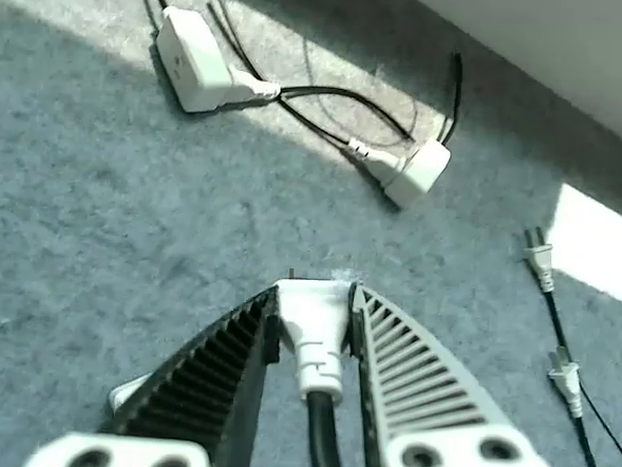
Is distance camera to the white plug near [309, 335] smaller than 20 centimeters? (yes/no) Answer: Yes
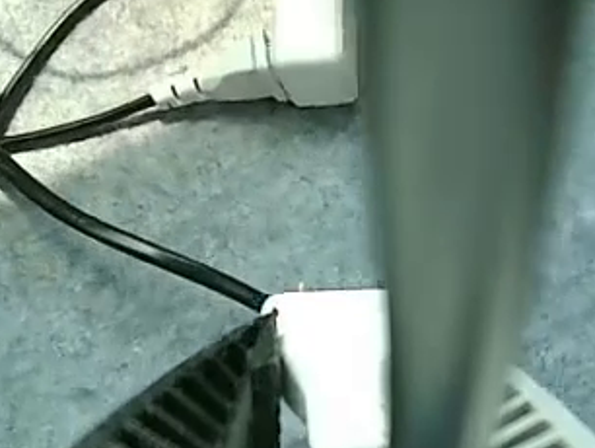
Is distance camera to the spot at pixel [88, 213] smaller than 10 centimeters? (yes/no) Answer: No
